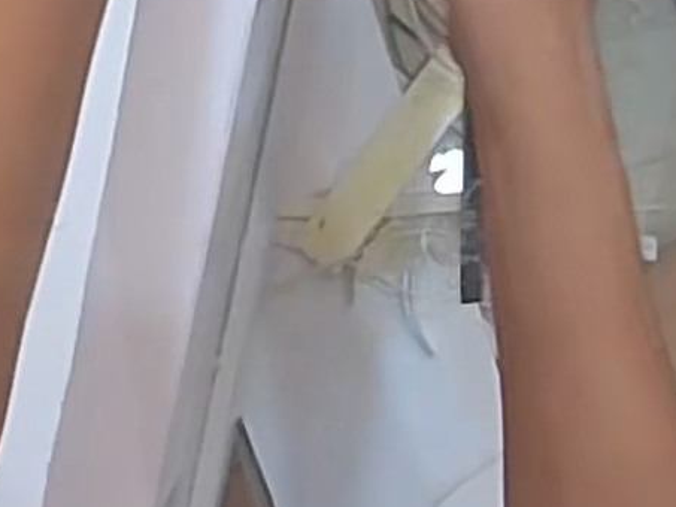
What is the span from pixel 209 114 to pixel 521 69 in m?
0.082

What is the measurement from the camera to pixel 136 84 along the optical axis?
302 millimetres

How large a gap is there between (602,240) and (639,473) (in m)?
0.067

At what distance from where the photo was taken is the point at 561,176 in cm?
30.0

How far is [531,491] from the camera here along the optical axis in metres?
0.330

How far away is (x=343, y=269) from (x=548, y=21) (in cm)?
26.3

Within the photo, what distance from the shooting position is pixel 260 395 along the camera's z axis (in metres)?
0.548

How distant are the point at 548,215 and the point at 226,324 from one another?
0.220m

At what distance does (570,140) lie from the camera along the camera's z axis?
0.297 m

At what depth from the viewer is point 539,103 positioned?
298 mm

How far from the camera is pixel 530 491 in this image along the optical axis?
331mm

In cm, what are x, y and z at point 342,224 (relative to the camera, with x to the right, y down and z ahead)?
(0.3, -1.3, 54.6)

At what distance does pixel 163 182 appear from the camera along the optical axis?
0.985 ft

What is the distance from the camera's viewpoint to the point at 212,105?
0.301m

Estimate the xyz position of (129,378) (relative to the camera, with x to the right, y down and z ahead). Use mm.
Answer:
(-55, 33, 297)

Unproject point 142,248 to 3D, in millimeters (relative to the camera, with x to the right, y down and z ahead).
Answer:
(-51, -1, 299)
